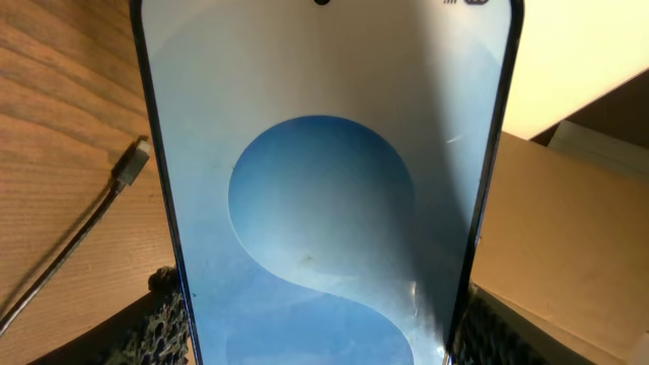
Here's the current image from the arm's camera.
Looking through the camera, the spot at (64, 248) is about 19.9 cm away.
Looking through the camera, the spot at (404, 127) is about 6.6 cm away.
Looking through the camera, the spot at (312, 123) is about 6.6 cm away.
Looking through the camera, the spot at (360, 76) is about 6.3 cm away.
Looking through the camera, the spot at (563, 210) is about 82.7 cm away.
